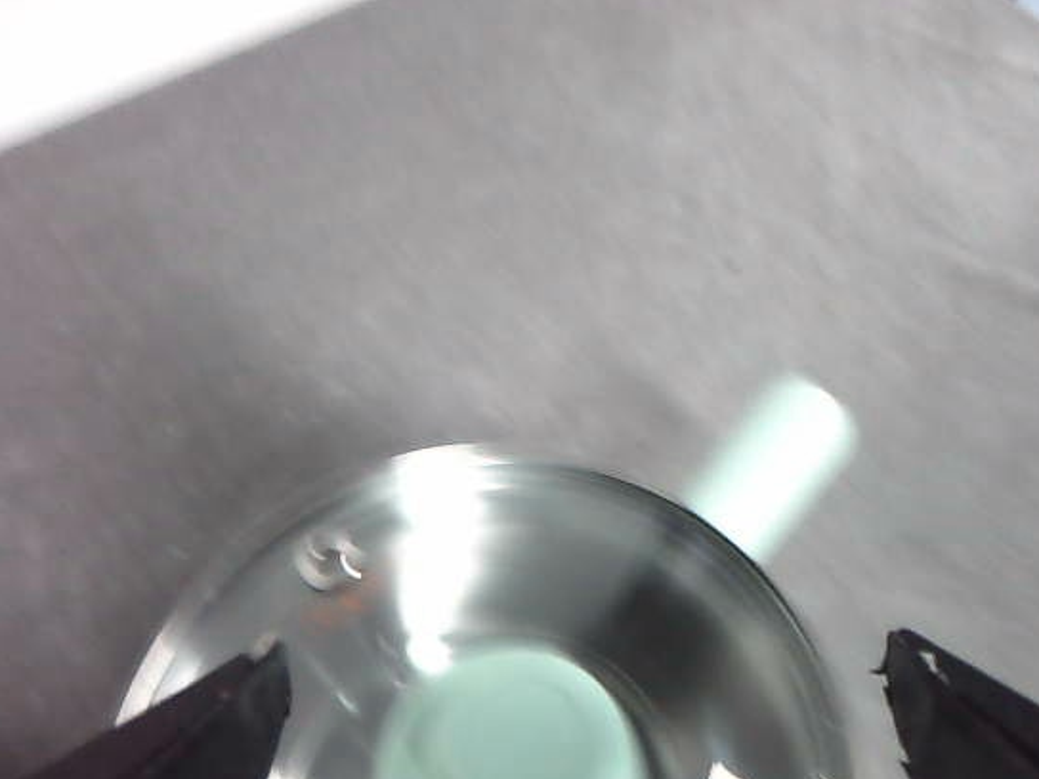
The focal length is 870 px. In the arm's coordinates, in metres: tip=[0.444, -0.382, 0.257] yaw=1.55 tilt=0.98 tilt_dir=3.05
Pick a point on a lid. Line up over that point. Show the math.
Lid: at (520, 703)
Spot straight below the gripper: (573, 753)
Offset right in the image ≈ -0.010 m
Offset up in the image ≈ 0.009 m
Image right, in the arm's axes = (cos(yaw), sin(yaw)) = (cos(1.55), sin(1.55)) = (0.021, 1.000)
Image up, in the arm's axes = (-sin(yaw), cos(yaw)) = (-1.000, 0.021)
Move = offset right × image right + offset up × image up = -0.010 × (0.021, 1.000) + 0.009 × (-1.000, 0.021) = (-0.009, -0.010) m
New position = tip + move = (0.444, -0.382) + (-0.009, -0.010) = (0.435, -0.392) m
Length of the move = √((-0.009)² + (-0.010)²) = 0.013 m
Already lined up (within 0.02 m)? 0.013 < 0.02, so yes
